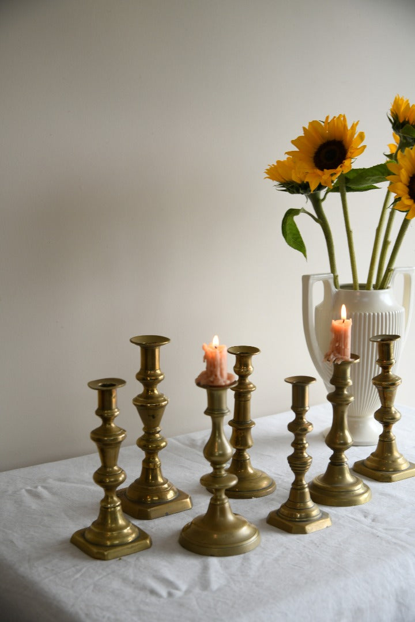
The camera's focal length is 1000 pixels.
closest between the green flower stem @ (349, 231) and the empty candle holder @ (151, 442) = the empty candle holder
the surface at (88, 57) depth value = 1.5 m
depth of the lit candle @ (339, 339) = 1.3 m
the green flower stem @ (349, 231) distance from the lit candle @ (339, 339) = 0.3 m
the brass candlestick @ (109, 477) distance to camera = 1.2 m
the surface at (266, 196) camera range = 1.7 m
the surface at (208, 275) distance to camera = 1.6 m
lens-to-surface at (123, 199) distance = 1.5 m
